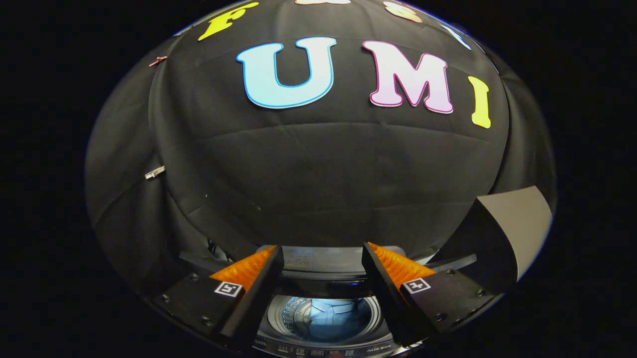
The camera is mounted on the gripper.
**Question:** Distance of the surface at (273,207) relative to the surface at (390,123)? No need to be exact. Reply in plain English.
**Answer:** I get 58 centimetres.

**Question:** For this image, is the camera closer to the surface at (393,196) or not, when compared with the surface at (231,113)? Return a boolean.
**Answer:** False

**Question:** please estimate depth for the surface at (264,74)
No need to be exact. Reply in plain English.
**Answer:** Estimated at 38 centimetres.

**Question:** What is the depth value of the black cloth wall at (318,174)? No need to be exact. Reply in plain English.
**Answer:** It's about 58 centimetres away.

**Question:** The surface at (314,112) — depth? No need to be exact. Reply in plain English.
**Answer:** About 46 centimetres.

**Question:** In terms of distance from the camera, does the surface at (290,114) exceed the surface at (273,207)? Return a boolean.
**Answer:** False

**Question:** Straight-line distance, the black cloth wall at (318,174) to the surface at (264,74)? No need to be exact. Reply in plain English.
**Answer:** About 45 centimetres, straight-line.

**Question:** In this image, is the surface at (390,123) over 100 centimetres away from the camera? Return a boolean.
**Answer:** False

